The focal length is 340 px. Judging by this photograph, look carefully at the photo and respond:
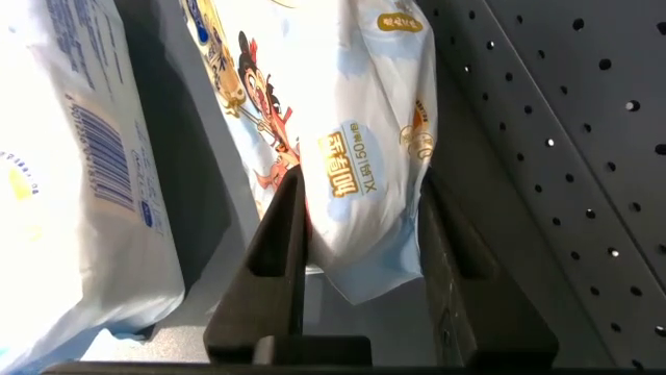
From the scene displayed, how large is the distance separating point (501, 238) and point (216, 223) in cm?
17.3

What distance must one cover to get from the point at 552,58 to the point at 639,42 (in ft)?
0.12

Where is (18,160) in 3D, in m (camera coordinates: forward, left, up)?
(0.090, 0.083, 0.007)

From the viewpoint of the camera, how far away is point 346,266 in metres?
0.11

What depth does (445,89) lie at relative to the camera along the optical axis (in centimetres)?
23.7

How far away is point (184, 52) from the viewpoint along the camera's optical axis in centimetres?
18.9

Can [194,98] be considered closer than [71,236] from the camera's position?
No

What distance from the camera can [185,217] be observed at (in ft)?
0.57

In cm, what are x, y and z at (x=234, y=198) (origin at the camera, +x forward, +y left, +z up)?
(17.8, 5.0, -0.5)

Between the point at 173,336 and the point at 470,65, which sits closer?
the point at 173,336

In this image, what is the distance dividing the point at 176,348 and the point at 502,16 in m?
0.25

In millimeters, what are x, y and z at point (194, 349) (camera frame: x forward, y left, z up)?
(161, 64, -76)

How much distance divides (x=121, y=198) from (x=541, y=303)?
234 mm

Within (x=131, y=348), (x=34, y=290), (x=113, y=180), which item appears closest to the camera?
(x=34, y=290)

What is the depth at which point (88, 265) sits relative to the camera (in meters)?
0.09

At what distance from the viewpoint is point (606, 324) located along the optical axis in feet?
0.67

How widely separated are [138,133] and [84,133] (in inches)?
1.05

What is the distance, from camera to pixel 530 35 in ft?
0.63

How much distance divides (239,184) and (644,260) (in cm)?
21.6

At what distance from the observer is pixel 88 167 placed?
97mm

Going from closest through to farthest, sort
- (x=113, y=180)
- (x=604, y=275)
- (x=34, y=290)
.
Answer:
(x=34, y=290), (x=113, y=180), (x=604, y=275)

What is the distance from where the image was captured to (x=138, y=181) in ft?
0.37

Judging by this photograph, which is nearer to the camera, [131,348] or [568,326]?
[131,348]
